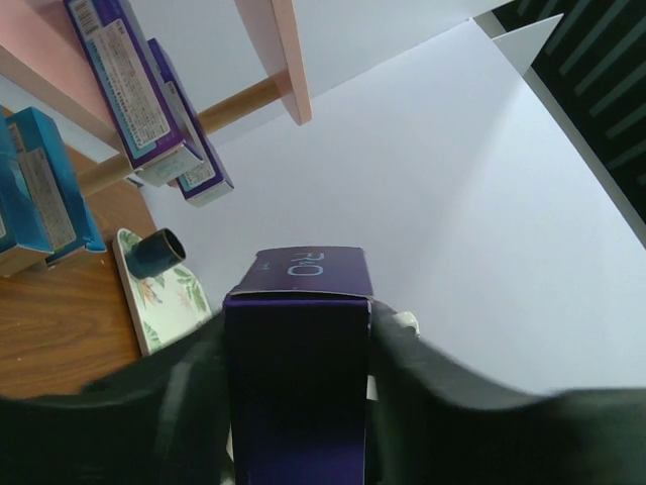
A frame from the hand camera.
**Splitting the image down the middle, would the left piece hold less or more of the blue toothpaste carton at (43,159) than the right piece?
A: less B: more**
B

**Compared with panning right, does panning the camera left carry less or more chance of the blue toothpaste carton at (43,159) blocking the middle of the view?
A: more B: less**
A

